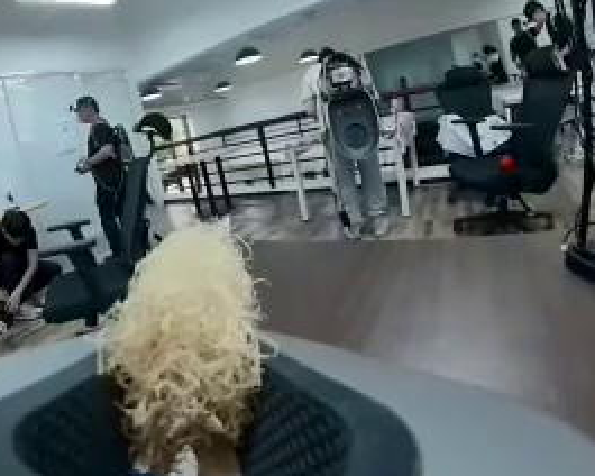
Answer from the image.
How far is the spot at pixel (x=126, y=429) from the spot at pixel (x=416, y=77) in m?
=> Approx. 5.03 m
Checking: how far is the spot at pixel (x=218, y=90) from the spot at pixel (x=25, y=174) in m?
=> Approx. 3.38 m
does the spot at pixel (x=126, y=429) sit closer to the lens than the spot at pixel (x=239, y=7) does
=> Yes
What's the depth to the spot at pixel (x=25, y=174) in m?
=> Approx. 3.11 m
Depth of the spot at pixel (x=66, y=293) from the viewer in m?
=> Approx. 1.36 m
Find the depth of the spot at pixel (x=218, y=90). Report lengths in m.
=> Approx. 5.20 m
What is the depth value of the spot at pixel (x=113, y=104) in m?
=> Approx. 4.15 m
